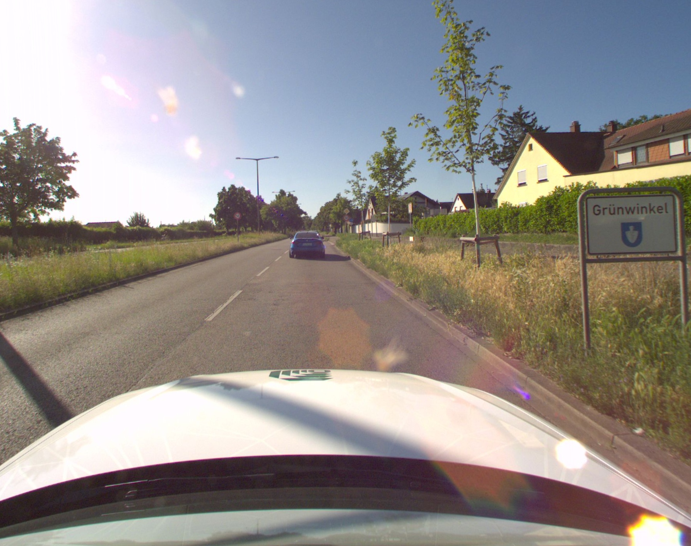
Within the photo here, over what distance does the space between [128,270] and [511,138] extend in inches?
3045

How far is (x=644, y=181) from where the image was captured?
544 inches

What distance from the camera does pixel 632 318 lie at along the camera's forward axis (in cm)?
481

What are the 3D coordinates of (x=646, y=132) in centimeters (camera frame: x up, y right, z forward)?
(875, 1846, 2523)

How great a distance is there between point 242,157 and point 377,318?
5071 centimetres

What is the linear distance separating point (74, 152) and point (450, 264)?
135 ft

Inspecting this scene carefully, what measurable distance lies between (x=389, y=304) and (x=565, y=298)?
327 centimetres

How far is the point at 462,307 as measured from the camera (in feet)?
19.3

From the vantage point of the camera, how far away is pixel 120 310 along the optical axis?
6852 mm

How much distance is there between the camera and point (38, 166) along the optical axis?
33.4 m

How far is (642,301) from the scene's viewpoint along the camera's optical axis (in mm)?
5532

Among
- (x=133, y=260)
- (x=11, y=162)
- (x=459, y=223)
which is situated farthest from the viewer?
(x=11, y=162)

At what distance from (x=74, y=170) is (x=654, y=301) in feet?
142

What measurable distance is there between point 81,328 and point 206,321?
192cm

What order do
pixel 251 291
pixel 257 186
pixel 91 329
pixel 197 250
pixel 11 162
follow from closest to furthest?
pixel 91 329 → pixel 251 291 → pixel 197 250 → pixel 11 162 → pixel 257 186

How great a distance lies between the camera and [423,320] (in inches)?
263

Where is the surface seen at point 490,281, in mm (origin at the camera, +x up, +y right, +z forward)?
(-103, 2340, 6671)

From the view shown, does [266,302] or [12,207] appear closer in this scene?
[266,302]

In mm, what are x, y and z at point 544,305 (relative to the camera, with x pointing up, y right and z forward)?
(-404, 2659, 5639)

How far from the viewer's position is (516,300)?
5560mm

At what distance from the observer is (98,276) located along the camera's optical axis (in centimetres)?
982

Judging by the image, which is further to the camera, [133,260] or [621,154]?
[621,154]
